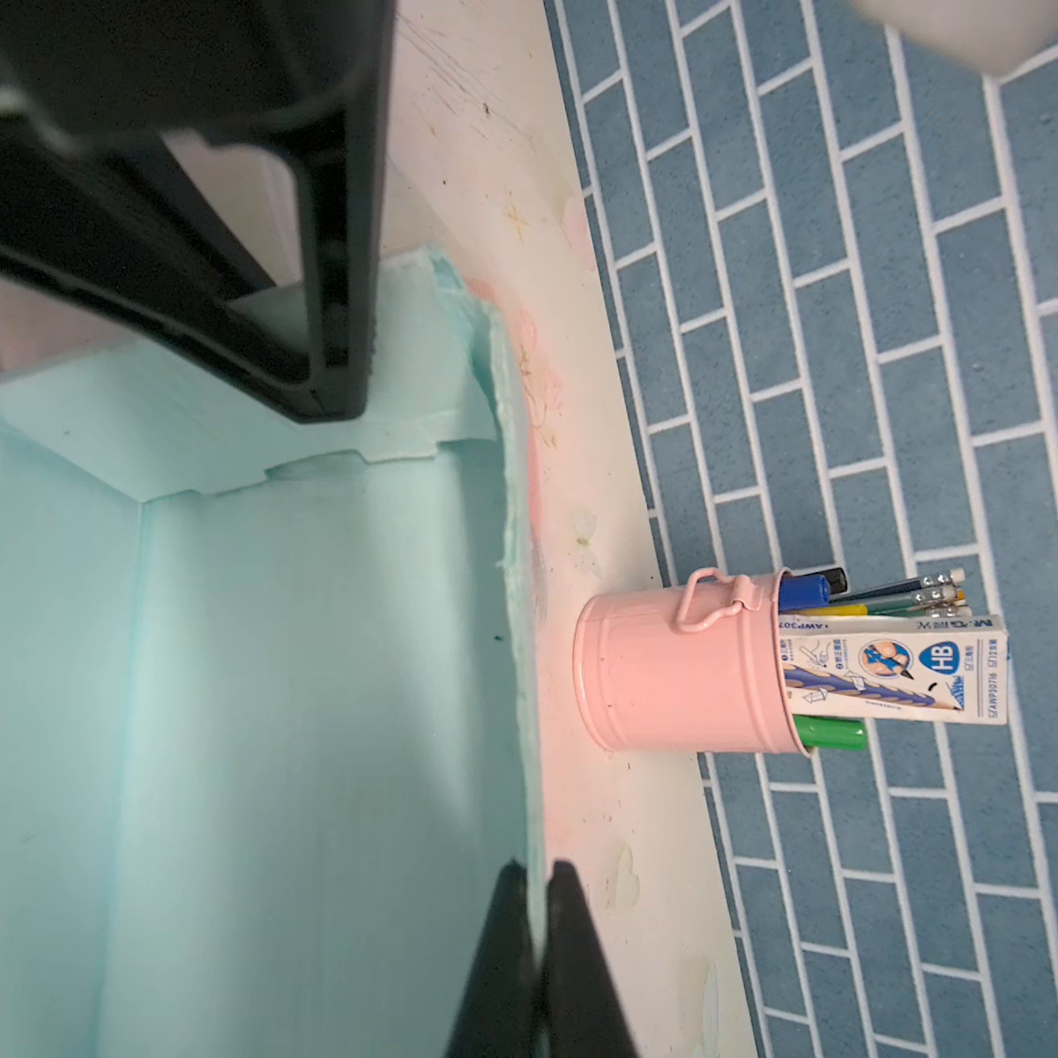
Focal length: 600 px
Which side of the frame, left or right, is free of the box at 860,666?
left
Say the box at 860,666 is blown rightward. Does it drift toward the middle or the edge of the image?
the edge
